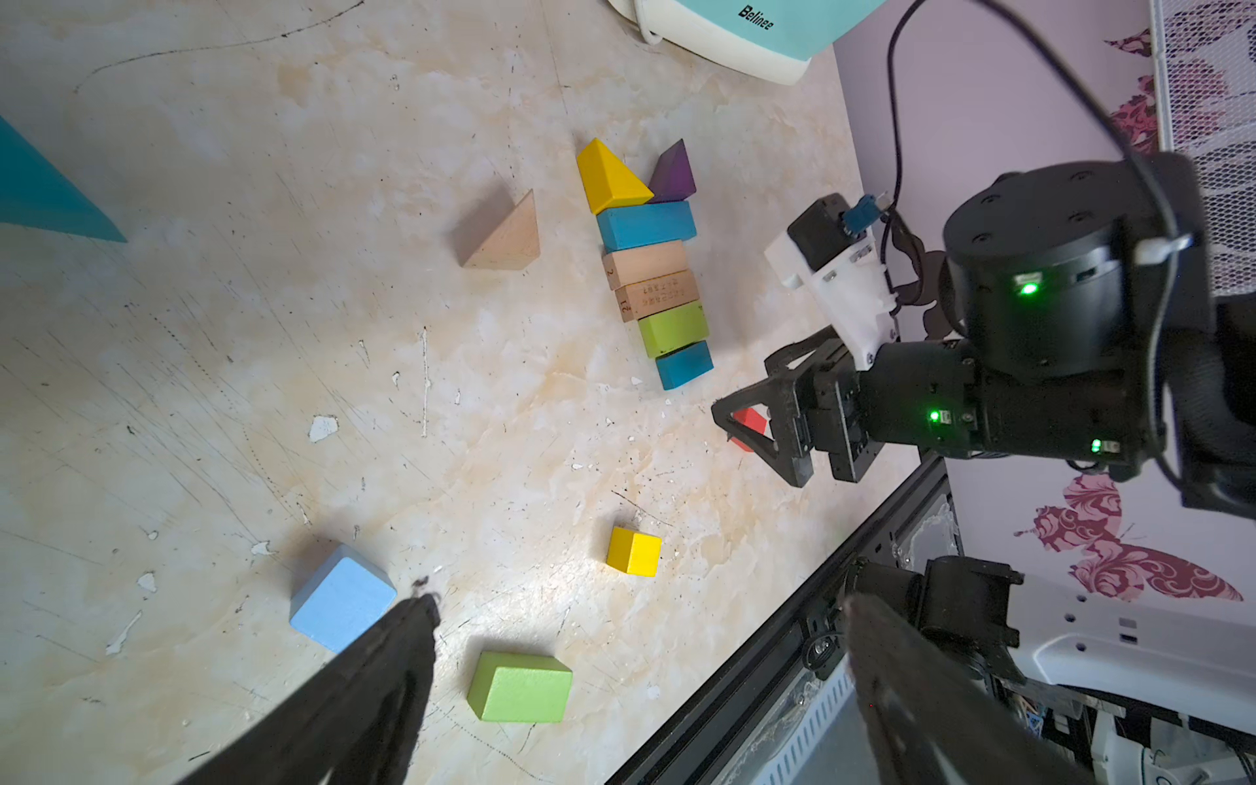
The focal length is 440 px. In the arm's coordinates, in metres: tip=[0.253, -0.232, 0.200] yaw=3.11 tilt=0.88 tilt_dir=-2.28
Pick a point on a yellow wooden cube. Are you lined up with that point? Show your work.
Yellow wooden cube: at (634, 549)
Going straight down, the gripper lands at: (429, 525)
Error right in the image ≈ 0.125 m
Error up in the image ≈ -0.022 m
Image right, in the arm's axes = (cos(yaw), sin(yaw)) = (cos(3.11), sin(3.11)) = (-1.000, 0.032)
Image up, in the arm's axes = (-sin(yaw), cos(yaw)) = (-0.032, -1.000)
Move = error right × image right + error up × image up = 0.125 × (-1.000, 0.032) + (-0.022) × (-0.032, -1.000) = (-0.124, 0.026) m
New position = tip + move = (0.253, -0.232) + (-0.124, 0.026) = (0.129, -0.206) m
Length of the move = √((-0.124)² + 0.026²) = 0.127 m
Lined up (within 0.02 m)? 0.127 ≥ 0.02, so no
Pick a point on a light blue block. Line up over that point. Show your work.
Light blue block: at (342, 600)
Going straight down, the gripper lands at: (429, 525)
Error right in the image ≈ -0.040 m
Error up in the image ≈ -0.023 m
Image right, in the arm's axes = (cos(yaw), sin(yaw)) = (cos(3.11), sin(3.11)) = (-1.000, 0.032)
Image up, in the arm's axes = (-sin(yaw), cos(yaw)) = (-0.032, -1.000)
Move = error right × image right + error up × image up = -0.040 × (-1.000, 0.032) + (-0.023) × (-0.032, -1.000) = (0.041, 0.022) m
New position = tip + move = (0.253, -0.232) + (0.041, 0.022) = (0.294, -0.210) m
Length of the move = √(0.041² + 0.022²) = 0.047 m
Lined up before moving (within 0.02 m)? 0.047 ≥ 0.02, so no
